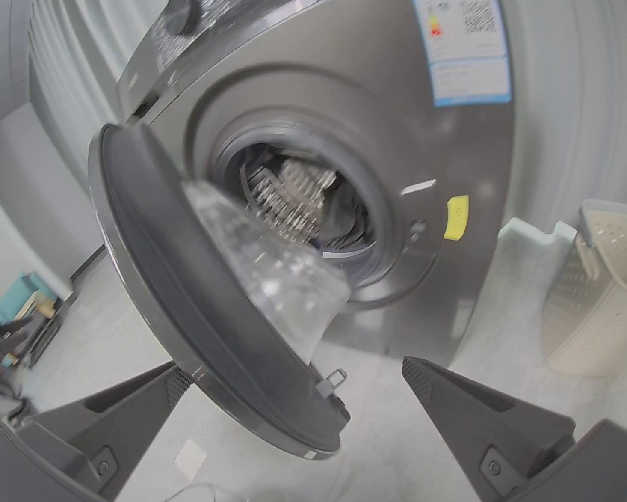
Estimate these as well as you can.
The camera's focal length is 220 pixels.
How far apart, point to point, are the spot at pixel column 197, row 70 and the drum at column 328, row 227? 36.7 centimeters.
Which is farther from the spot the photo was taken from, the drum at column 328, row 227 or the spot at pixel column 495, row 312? The spot at pixel column 495, row 312.
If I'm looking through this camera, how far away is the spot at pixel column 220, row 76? 20.9 centimeters.
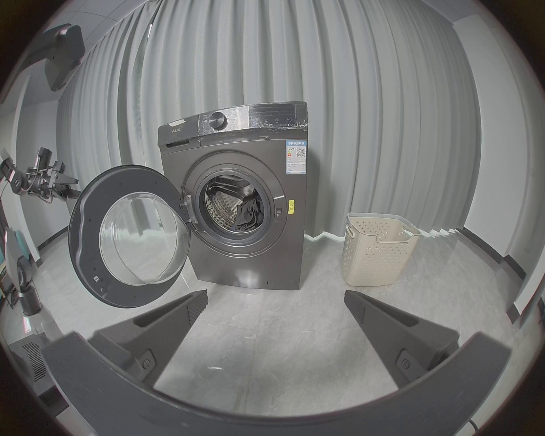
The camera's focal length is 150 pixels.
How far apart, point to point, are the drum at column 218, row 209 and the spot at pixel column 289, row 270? 55.8 centimeters.
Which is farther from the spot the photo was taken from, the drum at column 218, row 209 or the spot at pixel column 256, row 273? The drum at column 218, row 209.
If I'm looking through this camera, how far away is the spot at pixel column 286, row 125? 41.5 centimeters.
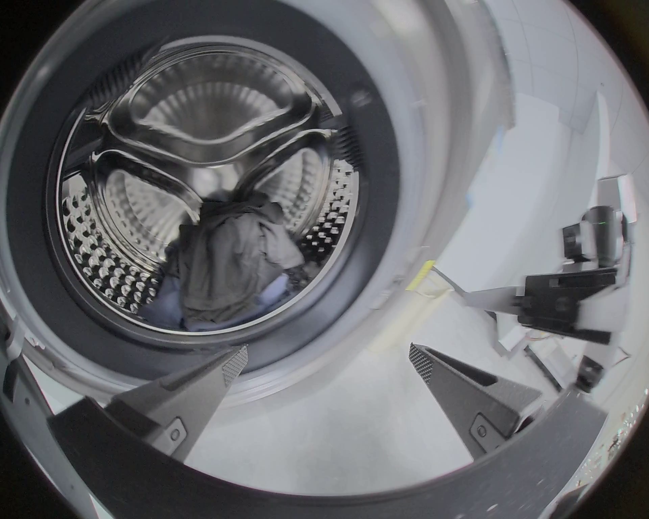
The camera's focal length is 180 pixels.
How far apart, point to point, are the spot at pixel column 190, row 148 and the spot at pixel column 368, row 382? 82.3 centimeters.
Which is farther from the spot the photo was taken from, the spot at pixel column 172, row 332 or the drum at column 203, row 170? The drum at column 203, row 170.
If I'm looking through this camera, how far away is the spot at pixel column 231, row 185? 28.6 centimeters.
